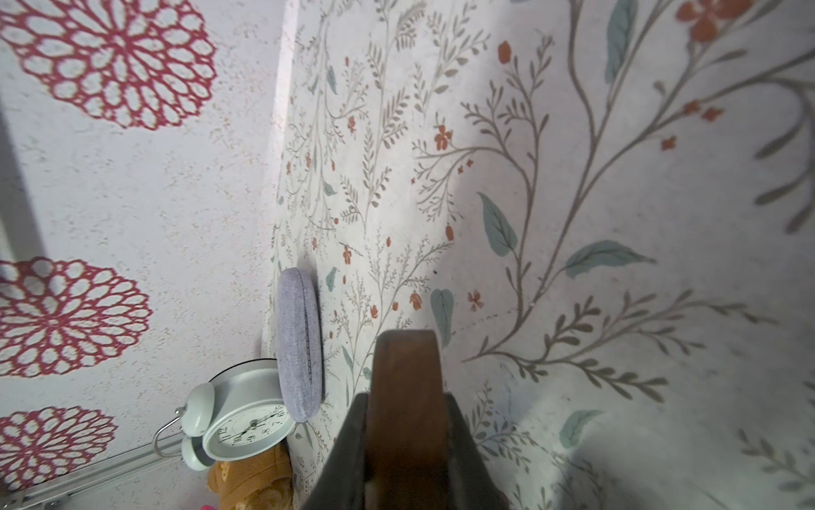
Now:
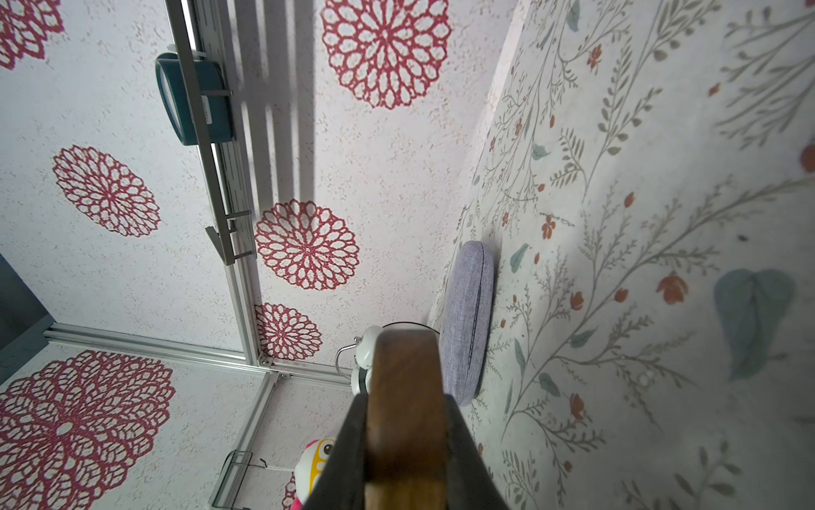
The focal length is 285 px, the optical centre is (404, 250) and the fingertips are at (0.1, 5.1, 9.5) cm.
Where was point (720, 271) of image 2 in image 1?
[431, 290]
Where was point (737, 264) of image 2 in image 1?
[435, 286]
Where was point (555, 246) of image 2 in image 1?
[354, 271]
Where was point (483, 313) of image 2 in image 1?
[313, 332]
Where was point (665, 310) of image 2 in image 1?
[415, 314]
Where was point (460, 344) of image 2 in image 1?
[298, 367]
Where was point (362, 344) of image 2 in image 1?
[189, 413]
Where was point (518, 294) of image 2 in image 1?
[337, 309]
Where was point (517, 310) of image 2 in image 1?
[339, 322]
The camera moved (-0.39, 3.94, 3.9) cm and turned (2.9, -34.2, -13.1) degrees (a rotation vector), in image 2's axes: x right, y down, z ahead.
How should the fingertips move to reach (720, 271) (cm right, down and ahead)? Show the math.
Same point in image 1: (431, 290)
Lens distortion: small
With the camera's turn undone = (431, 290) rotated by (-2.9, 34.2, 13.1) degrees = (623, 349)
Parallax in x = 623 - 720 = -97 px
Pixels from centre = 623 - 404 = 219 px
Depth = (focal length × move right - pixels from centre × move ahead) / parallax = (285 × (-0.39) - 219 × 3.9) / (-97) = (-111.15 - 854.1) / (-97) = -965.25 / (-97) = 10.0 cm
Right of the camera = (x - centre x) × depth / focal length = (720 - 404) × 10.0 / 285 = 11.1 cm
Down from the camera = (y - centre y) × depth / focal length = (271 - 250) × 10.0 / 285 = 0.7 cm
Offset = (right, down, depth) - fingertips = (11.1, 0.7, 10.0) - (0.1, 5.1, 9.5) = (11.0, -4.4, 0.5) cm
Between the fingers? no
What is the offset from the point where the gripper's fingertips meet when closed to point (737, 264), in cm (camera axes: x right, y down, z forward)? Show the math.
Same point in image 1: (435, 286)
Lens distortion: small
With the camera's turn undone = (435, 286) rotated by (-2.9, 34.2, 13.1) degrees = (630, 346)
Parallax in x = 630 - 737 = -107 px
Pixels from centre = 630 - 404 = 226 px
Depth = (focal length × move right - pixels from centre × move ahead) / parallax = (285 × (-0.39) - 226 × 3.9) / (-107) = (-111.15 - 881.4) / (-107) = -992.55 / (-107) = 9.3 cm
Right of the camera = (x - centre x) × depth / focal length = (737 - 404) × 9.3 / 285 = 10.9 cm
Down from the camera = (y - centre y) × depth / focal length = (264 - 250) × 9.3 / 285 = 0.5 cm
Offset = (right, down, depth) - fingertips = (10.9, 0.5, 9.3) - (0.1, 5.1, 9.5) = (10.8, -4.6, -0.2) cm
Between the fingers? no
